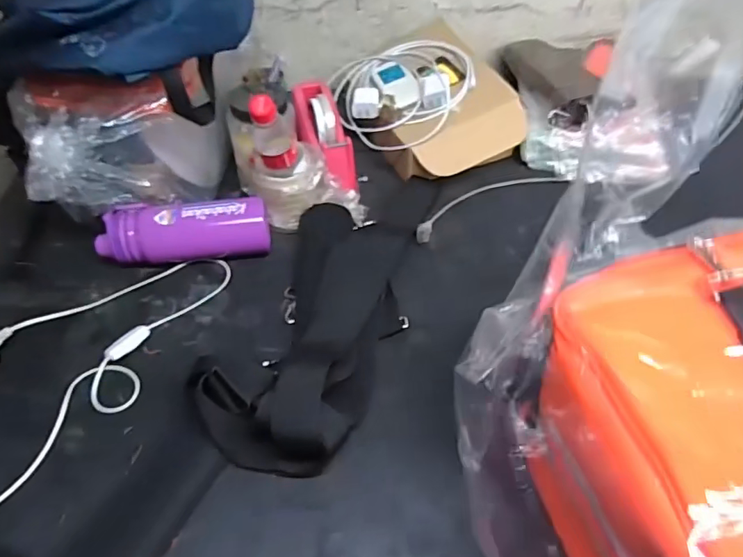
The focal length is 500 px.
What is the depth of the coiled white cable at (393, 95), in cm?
87.7
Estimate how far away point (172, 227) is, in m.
0.682
